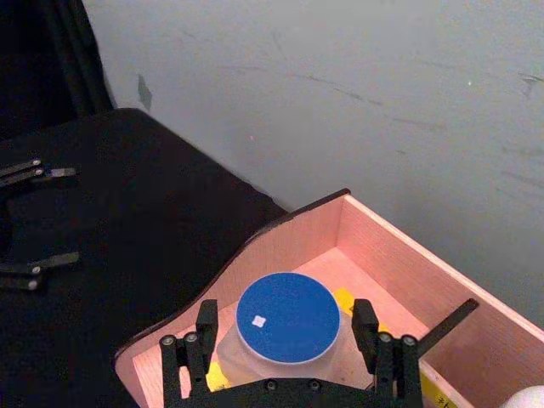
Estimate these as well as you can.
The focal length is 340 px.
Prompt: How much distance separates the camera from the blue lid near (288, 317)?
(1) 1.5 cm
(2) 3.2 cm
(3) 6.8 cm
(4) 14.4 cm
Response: 4

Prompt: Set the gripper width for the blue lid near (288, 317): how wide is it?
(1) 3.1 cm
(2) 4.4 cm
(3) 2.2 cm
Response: 2

